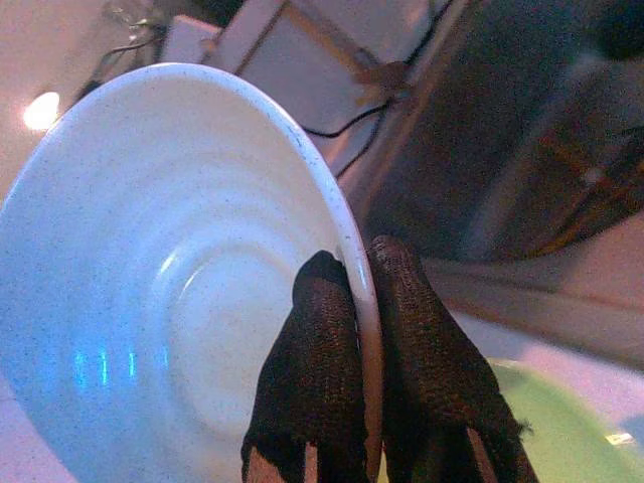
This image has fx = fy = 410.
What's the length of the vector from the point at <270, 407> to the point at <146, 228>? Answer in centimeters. 12.0
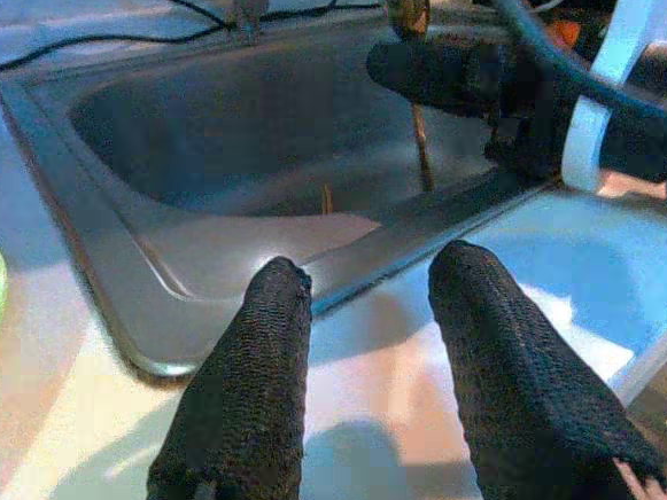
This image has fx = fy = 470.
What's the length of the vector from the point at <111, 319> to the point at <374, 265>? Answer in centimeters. 9.1
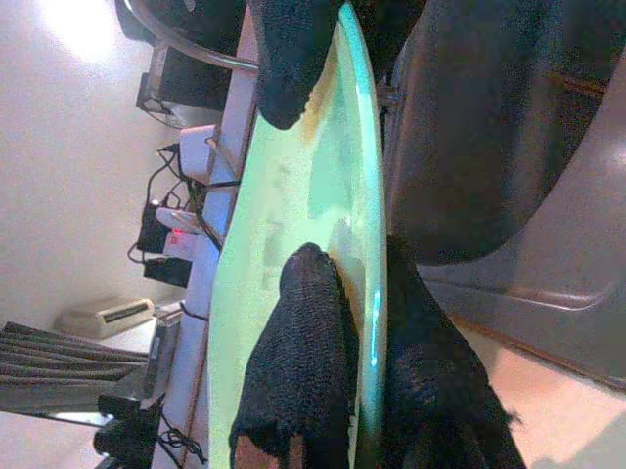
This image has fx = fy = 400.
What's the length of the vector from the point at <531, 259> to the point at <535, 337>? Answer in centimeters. 3.6
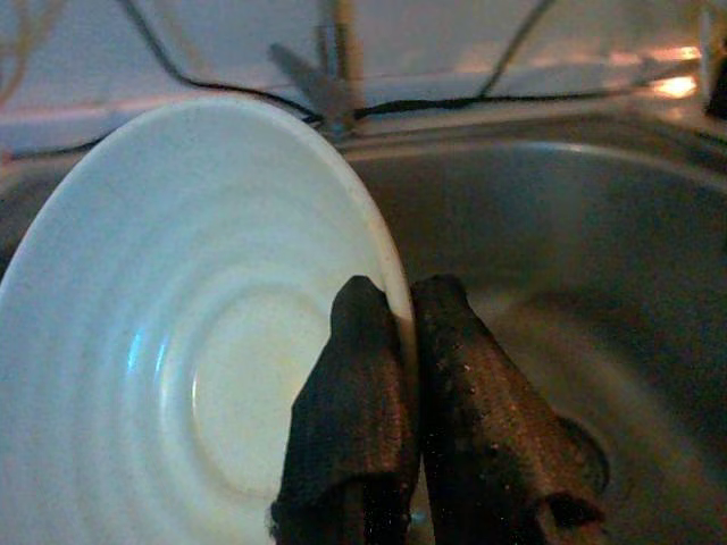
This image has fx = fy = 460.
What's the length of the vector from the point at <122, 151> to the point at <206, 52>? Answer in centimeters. 32.0
